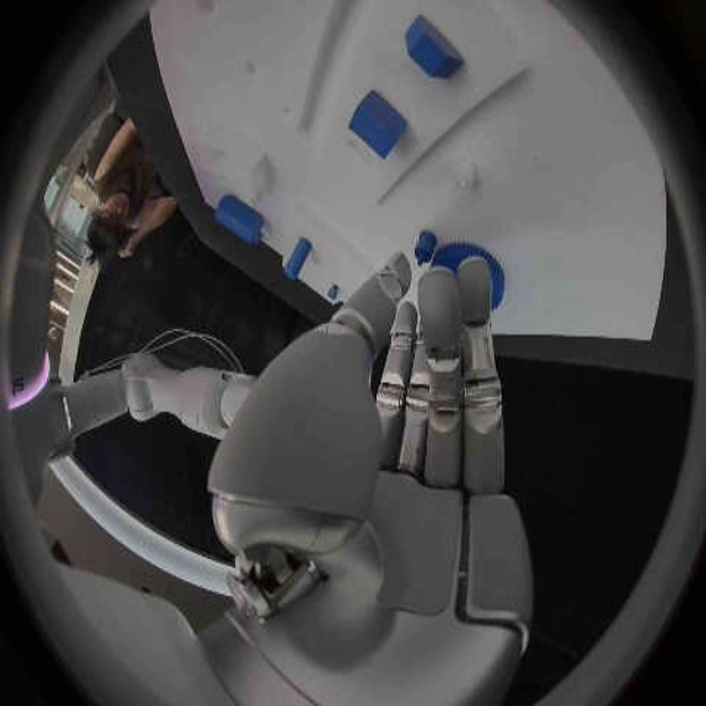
[request] camera to the small blue peg at 424,244 distance pls
Roughly is fine. Spell it out.
[reply] One hundred twenty-four millimetres
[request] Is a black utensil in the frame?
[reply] No
[request] How far is the blue gear at 450,256 located from the spot at pixel 509,250? Roughly is fine. Spell it out.
[reply] Forty-one millimetres
